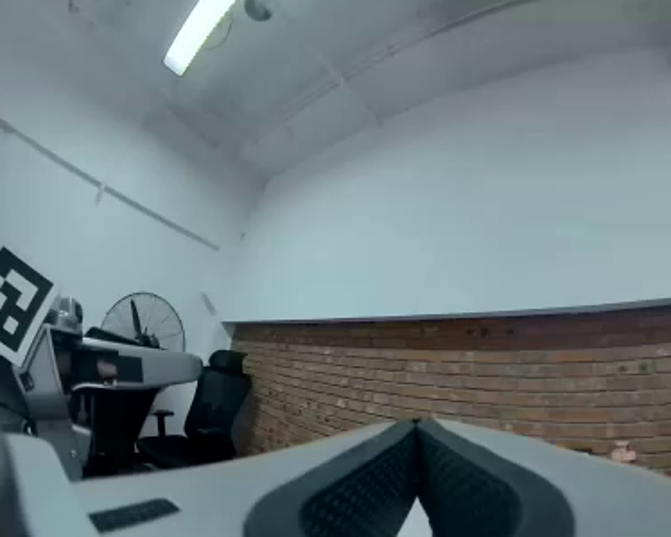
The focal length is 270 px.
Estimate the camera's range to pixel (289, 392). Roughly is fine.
The camera is 178 centimetres from pixel (289, 392).

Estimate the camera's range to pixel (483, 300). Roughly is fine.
The camera is 96 centimetres from pixel (483, 300).

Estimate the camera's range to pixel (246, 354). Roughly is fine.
The camera is 239 centimetres from pixel (246, 354).

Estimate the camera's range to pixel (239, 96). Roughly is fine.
The camera is 241 centimetres from pixel (239, 96).

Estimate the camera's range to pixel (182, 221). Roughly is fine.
The camera is 275 centimetres from pixel (182, 221).

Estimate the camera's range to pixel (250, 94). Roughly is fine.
The camera is 237 centimetres from pixel (250, 94).

